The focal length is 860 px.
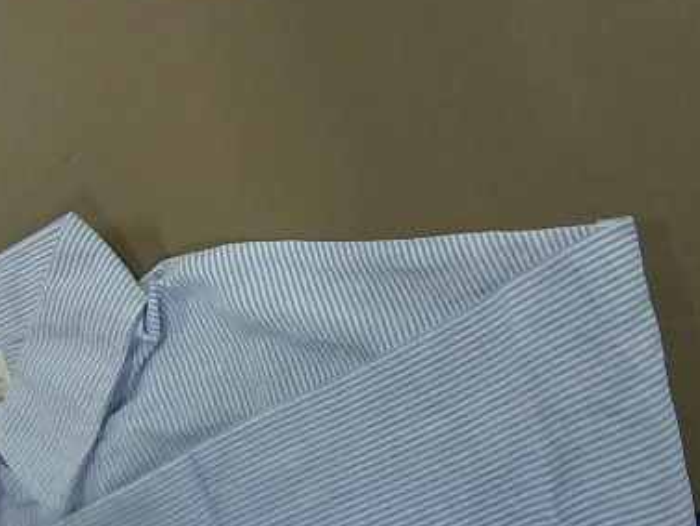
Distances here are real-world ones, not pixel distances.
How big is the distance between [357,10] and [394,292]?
0.333 feet

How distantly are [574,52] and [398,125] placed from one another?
65 millimetres

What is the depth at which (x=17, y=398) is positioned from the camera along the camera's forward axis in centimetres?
37.2

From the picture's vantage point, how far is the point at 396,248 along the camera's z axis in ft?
0.971

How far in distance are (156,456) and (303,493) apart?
0.225ft

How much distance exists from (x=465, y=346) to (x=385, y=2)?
123 millimetres

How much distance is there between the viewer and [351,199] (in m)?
0.309

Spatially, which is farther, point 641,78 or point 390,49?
point 390,49

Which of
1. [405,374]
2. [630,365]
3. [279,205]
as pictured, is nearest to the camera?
[630,365]

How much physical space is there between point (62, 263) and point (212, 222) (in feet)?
0.231

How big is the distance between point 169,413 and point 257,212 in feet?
0.282

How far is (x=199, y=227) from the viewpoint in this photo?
338 millimetres

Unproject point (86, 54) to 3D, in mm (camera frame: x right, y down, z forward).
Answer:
(-108, -85, 356)

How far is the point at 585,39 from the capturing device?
27.2 centimetres

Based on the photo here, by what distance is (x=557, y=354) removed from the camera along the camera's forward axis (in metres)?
0.271

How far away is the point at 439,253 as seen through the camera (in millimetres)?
288

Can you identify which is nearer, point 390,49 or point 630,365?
point 630,365

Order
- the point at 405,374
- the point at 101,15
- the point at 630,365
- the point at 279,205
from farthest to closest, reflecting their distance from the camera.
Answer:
1. the point at 101,15
2. the point at 279,205
3. the point at 405,374
4. the point at 630,365

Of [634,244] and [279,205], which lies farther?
[279,205]

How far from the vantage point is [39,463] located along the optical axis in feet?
1.204

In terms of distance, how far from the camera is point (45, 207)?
1.212 ft

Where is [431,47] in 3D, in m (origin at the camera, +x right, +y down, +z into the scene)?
(0.028, -0.074, 0.293)

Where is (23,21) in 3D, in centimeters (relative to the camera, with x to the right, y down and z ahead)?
(-13.8, -10.2, 36.8)
